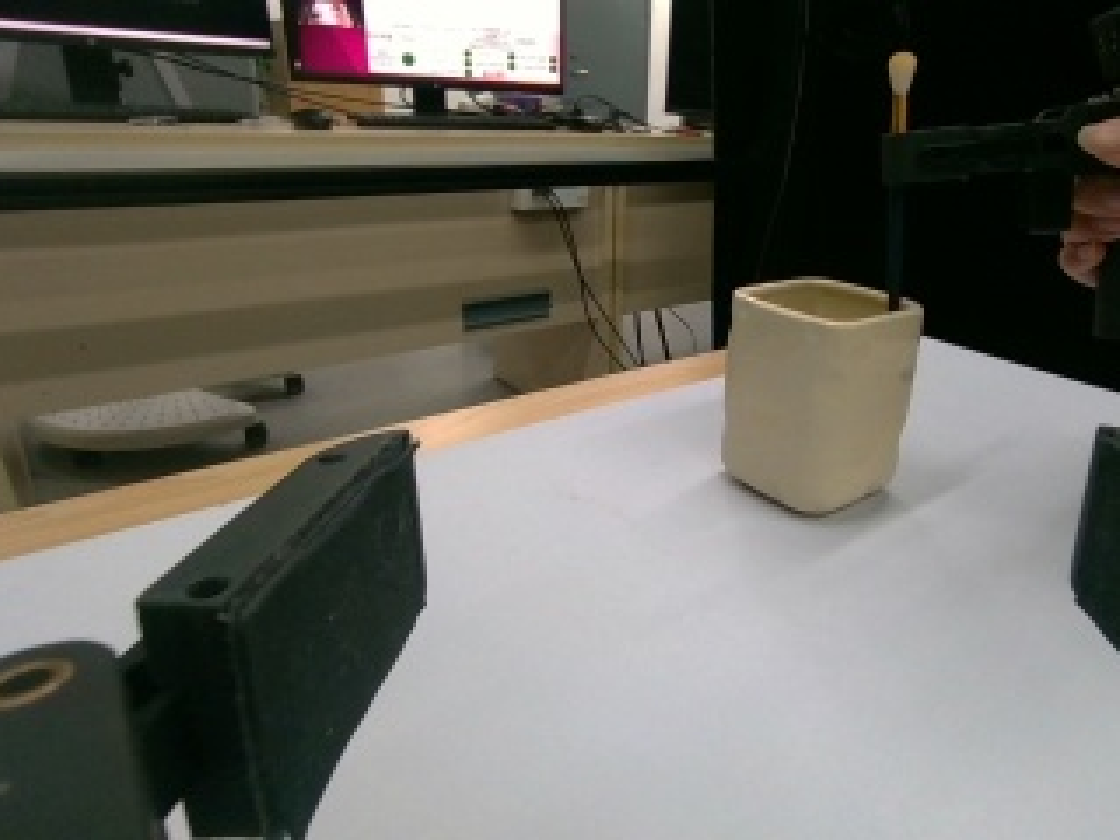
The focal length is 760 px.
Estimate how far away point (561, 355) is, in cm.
201.3
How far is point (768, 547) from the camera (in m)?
0.375
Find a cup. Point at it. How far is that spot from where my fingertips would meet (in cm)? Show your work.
Where the fingertips would meet: pixel (730, 470), depth ~ 11.4 cm
Cup: pixel (820, 348), depth ~ 36.1 cm
Ahead = object depth - fingertip depth = 36.1 - 11.4 = 24.7 cm
Right of the fingertips ~ 6.4 cm
Down from the fingertips ~ -4.2 cm
Total distance = sqrt(ahead**2 + right**2 + down**2) = sqrt(24.7**2 + 6.4**2 + (-4.2)**2) = 25.9 cm
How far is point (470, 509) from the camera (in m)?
0.397
